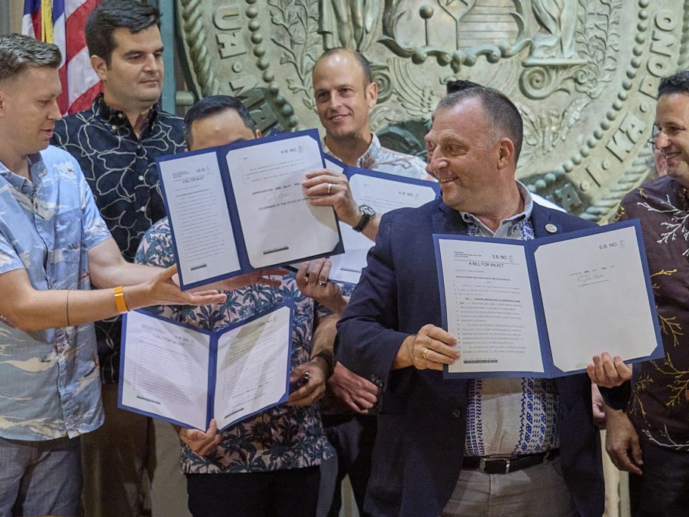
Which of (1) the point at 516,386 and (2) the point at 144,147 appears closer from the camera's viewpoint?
(1) the point at 516,386

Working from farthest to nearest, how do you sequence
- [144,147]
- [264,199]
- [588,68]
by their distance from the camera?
[588,68] → [144,147] → [264,199]

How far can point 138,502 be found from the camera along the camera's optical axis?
353 cm

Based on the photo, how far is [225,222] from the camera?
260 cm

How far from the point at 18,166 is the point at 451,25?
7.28 ft

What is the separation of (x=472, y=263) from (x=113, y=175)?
5.76 feet

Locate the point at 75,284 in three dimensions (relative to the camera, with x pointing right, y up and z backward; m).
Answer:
(-0.91, -0.09, -2.96)

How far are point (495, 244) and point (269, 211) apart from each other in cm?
76

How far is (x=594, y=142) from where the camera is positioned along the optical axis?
170 inches

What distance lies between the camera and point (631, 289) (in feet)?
7.09

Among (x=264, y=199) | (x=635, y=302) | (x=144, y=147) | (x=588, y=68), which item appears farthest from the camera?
(x=588, y=68)

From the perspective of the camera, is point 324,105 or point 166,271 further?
point 324,105

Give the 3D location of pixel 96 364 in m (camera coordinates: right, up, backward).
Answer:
(-0.85, -0.36, -3.00)

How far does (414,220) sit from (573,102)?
7.30 ft

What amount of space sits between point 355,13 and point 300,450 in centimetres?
221

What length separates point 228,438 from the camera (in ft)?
8.95

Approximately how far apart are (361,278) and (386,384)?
13.3 inches

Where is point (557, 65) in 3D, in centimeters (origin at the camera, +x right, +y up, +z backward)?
(104, 94, -426)

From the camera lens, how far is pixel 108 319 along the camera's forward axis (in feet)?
10.9

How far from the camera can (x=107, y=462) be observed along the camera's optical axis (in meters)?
3.51

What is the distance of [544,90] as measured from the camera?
4.28 metres

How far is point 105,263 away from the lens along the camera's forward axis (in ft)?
9.94

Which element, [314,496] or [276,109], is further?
[276,109]
